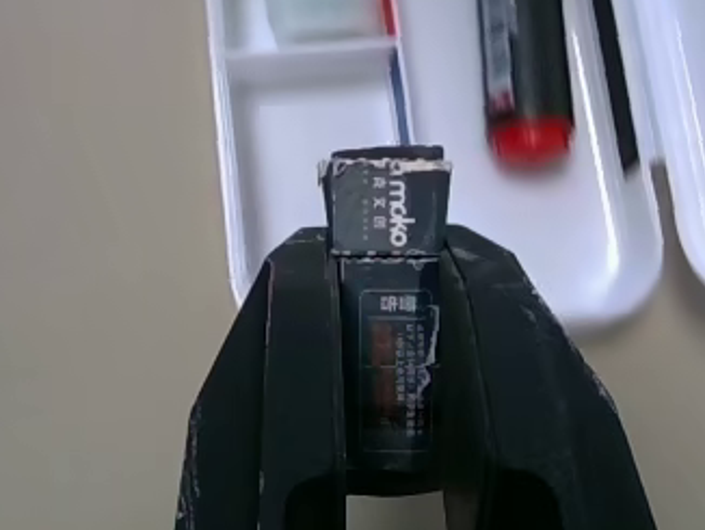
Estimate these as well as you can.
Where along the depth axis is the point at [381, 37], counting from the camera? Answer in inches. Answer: Depth: 7.3 in.
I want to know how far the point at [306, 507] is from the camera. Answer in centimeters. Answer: I'd estimate 8.1 cm.
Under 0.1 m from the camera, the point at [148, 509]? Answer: No
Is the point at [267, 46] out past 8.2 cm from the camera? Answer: Yes
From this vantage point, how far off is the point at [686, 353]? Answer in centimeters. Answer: About 18.8 cm.
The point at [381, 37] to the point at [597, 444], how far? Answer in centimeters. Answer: Looks like 12.4 cm.
